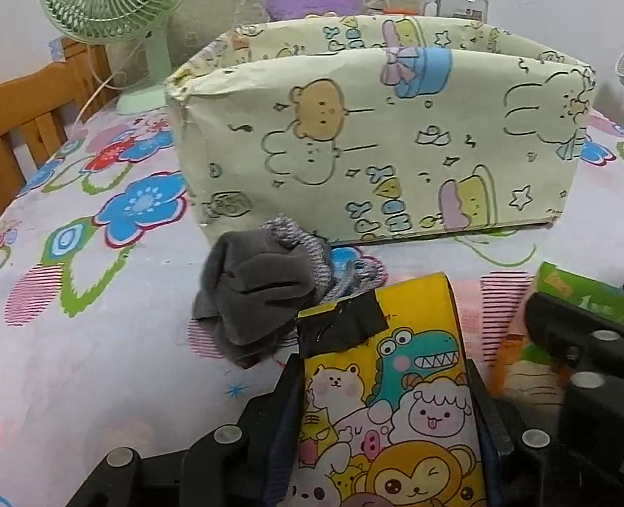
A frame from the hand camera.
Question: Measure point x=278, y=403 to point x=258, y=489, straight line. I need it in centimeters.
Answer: 2.7

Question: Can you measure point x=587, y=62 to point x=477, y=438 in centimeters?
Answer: 87.1

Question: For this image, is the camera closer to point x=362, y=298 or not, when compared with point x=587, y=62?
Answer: yes

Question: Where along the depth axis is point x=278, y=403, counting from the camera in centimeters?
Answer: 9.0

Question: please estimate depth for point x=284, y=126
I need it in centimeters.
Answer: 13.8

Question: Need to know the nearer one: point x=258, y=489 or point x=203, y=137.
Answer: point x=258, y=489

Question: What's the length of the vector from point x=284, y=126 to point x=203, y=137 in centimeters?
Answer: 3.2

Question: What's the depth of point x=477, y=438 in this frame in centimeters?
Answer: 7.4

